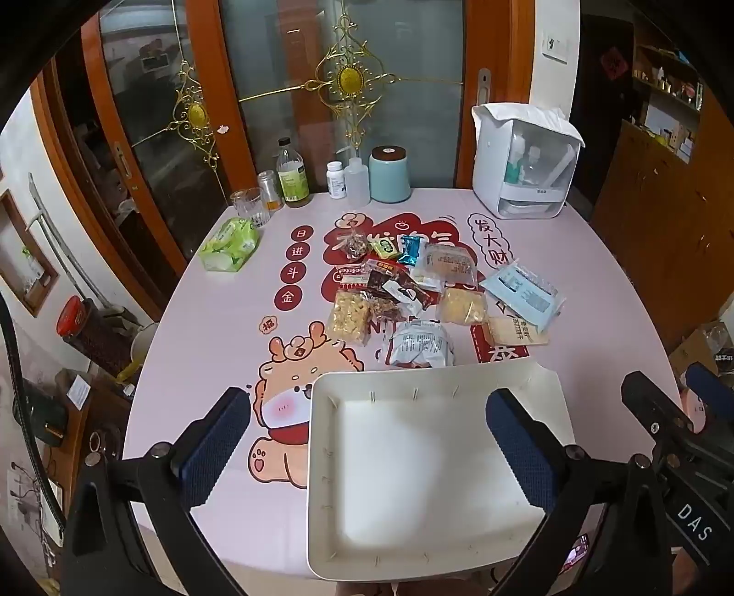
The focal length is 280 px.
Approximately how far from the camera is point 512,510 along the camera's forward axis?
0.871ft

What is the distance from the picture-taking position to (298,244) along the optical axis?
2.024 ft

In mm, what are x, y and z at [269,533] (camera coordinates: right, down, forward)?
(-126, 296, 271)

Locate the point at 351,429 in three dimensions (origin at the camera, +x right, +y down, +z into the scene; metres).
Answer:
(-0.018, 0.163, 0.363)

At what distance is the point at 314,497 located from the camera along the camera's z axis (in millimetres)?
250

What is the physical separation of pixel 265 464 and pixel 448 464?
249 mm

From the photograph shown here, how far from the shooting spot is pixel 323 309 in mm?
495

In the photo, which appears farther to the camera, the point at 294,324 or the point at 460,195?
the point at 460,195

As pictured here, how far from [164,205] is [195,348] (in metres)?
0.701

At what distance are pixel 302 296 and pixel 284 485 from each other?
0.329m

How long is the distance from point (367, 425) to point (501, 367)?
0.195 meters

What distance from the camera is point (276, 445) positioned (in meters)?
0.351

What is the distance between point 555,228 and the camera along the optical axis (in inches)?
24.47

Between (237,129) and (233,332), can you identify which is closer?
(233,332)

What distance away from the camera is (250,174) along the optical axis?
703 mm

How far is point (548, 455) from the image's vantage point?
0.062m

